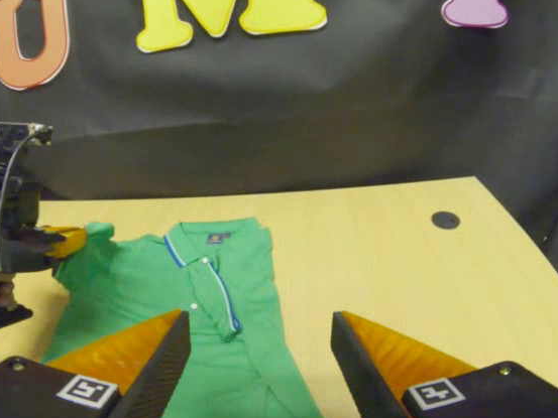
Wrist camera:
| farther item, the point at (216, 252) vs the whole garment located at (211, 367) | The point at (216, 252) |
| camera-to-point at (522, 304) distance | 34.7 centimetres |
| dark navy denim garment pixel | No dark navy denim garment in this image |
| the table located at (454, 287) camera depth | 40.7 centimetres |
